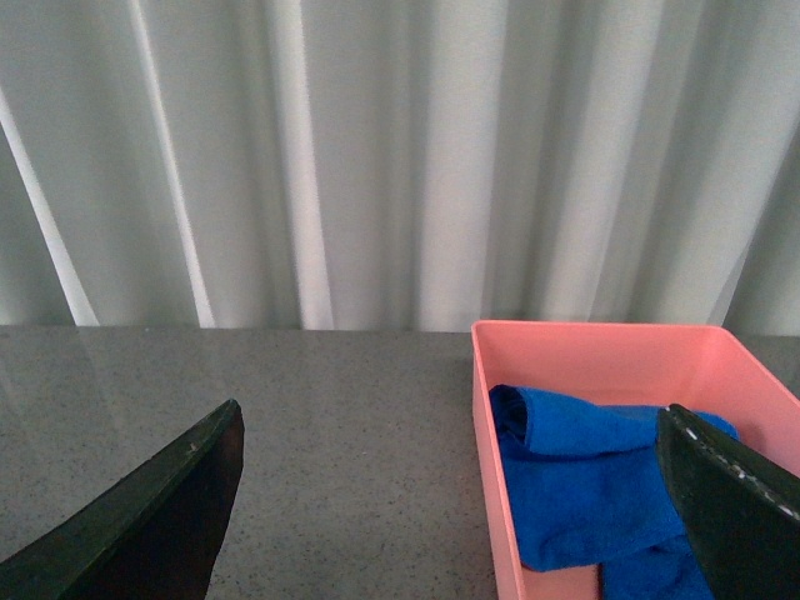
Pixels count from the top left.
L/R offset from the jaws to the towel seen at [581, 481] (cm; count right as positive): 14.0
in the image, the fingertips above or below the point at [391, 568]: above
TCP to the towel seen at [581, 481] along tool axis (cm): 20.4
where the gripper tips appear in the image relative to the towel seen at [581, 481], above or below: above
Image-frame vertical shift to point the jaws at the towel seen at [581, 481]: down
